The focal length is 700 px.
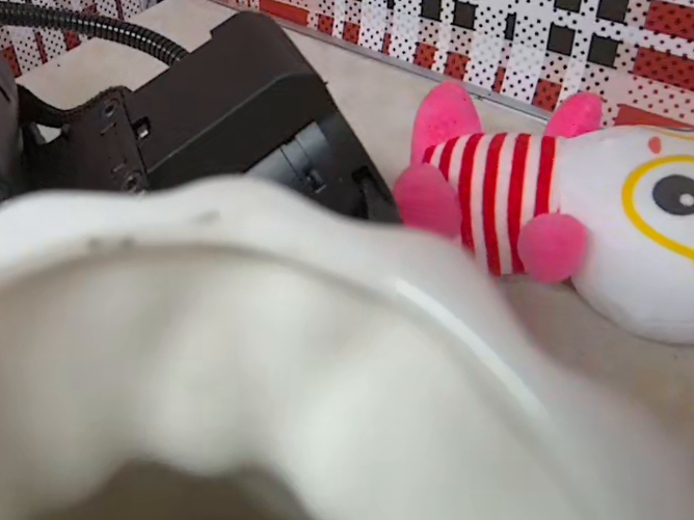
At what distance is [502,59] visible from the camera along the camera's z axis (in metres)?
0.608

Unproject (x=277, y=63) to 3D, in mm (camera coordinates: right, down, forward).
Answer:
(-19, -48, 180)

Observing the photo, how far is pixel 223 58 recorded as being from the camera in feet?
0.621

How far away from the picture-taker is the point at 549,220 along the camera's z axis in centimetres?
38.3

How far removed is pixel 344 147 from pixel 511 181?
229 mm

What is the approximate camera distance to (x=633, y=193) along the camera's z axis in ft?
1.223

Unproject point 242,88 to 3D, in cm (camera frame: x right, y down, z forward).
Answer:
(-2.8, -4.2, 18.0)

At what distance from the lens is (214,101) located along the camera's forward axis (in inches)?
7.11

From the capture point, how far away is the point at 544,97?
602mm

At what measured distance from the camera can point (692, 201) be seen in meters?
0.365

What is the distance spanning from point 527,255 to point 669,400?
9.2 cm

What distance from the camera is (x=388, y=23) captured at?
0.652 metres

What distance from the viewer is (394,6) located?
63.9 cm

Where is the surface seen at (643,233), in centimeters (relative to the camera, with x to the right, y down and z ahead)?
(12.8, -1.3, 36.2)
